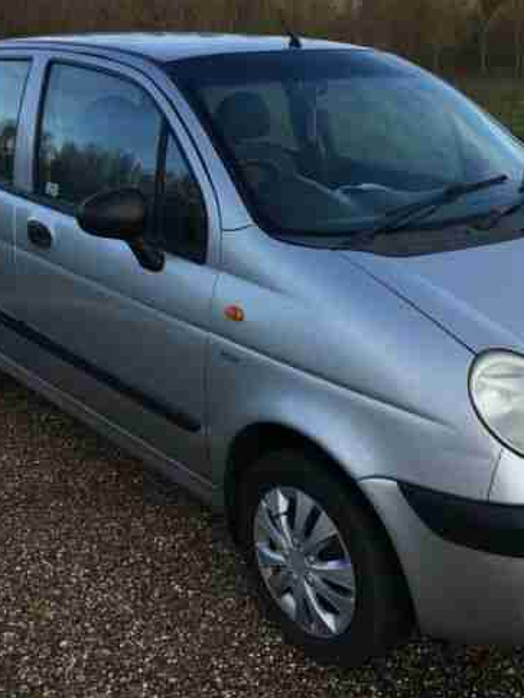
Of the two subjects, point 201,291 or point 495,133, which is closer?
point 201,291

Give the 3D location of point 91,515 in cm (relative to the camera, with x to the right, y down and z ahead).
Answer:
(-62, 60, 343)

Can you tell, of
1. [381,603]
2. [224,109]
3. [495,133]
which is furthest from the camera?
[495,133]

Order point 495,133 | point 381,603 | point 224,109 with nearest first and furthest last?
point 381,603
point 224,109
point 495,133

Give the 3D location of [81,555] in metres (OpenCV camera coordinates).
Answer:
(-0.61, 0.69, 3.18)

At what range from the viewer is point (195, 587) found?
2984mm

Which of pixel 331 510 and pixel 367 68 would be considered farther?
pixel 367 68

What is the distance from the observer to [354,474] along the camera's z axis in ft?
7.42

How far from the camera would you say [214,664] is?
8.65 feet

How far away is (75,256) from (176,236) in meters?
0.57

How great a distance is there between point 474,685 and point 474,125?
77.8 inches

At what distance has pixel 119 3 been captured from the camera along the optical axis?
21.2m

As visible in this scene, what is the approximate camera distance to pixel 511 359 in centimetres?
219

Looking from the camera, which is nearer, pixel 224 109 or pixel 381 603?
pixel 381 603

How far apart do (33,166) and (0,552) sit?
1422mm

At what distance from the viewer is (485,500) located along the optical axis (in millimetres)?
2085

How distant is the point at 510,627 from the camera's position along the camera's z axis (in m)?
2.19

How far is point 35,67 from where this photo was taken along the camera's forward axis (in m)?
3.58

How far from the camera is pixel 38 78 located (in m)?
3.54

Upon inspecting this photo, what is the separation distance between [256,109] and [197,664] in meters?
1.70

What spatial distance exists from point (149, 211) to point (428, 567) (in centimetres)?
139

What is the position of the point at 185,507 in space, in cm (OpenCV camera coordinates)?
(-28, 59, 346)

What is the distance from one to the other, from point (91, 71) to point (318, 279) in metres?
1.41
